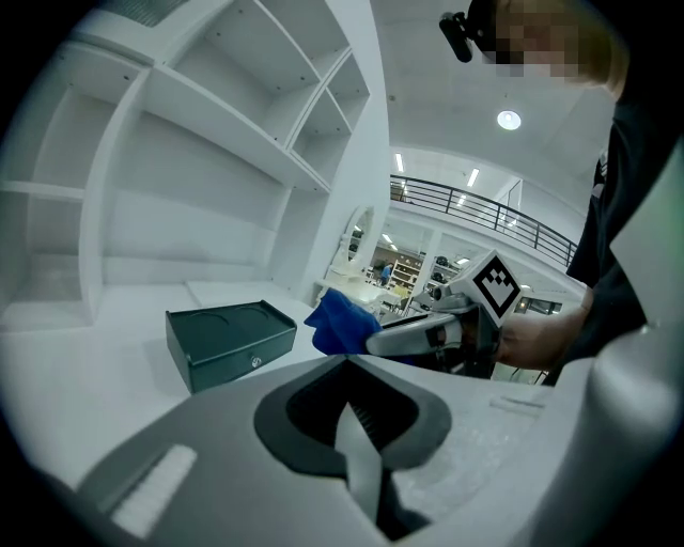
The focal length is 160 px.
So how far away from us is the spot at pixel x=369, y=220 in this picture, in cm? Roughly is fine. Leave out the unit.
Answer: 175
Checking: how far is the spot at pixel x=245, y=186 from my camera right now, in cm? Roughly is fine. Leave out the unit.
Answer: 56
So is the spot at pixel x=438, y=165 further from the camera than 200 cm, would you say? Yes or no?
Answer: Yes.
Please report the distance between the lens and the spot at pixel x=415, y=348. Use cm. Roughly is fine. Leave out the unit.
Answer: 15
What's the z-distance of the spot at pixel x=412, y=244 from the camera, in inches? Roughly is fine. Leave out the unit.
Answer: 174
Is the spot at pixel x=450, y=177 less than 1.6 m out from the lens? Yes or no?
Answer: No.
